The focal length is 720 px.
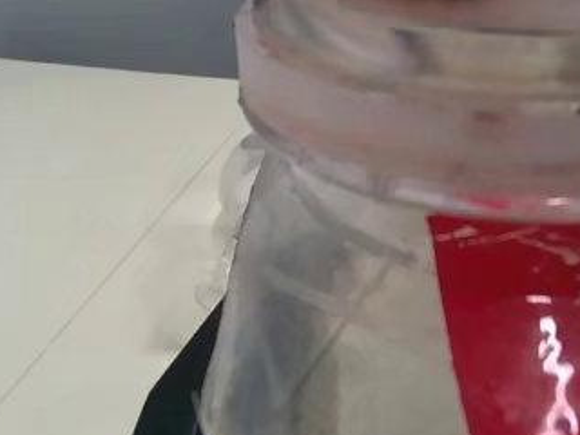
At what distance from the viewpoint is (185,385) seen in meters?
0.073

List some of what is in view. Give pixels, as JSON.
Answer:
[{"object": "plain red strip", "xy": [550, 410]}]

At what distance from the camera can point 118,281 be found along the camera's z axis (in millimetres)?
438

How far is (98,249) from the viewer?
1.541 ft

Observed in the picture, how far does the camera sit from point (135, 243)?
1.548 ft

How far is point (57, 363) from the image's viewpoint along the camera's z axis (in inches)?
15.18
